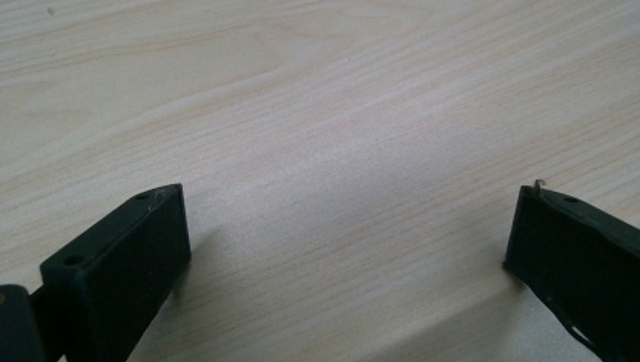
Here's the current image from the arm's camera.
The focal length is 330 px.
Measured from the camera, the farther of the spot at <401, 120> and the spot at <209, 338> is the spot at <401, 120>.
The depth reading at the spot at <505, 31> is fourteen centimetres.
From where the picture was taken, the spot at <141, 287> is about seven centimetres away.
